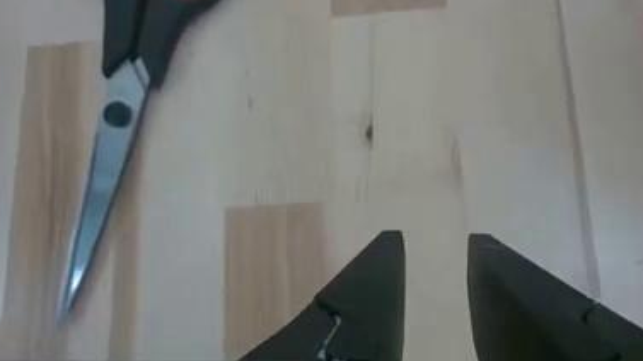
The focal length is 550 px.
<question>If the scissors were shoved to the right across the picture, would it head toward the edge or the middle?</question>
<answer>the middle</answer>
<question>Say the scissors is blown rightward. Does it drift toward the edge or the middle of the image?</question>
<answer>the middle</answer>
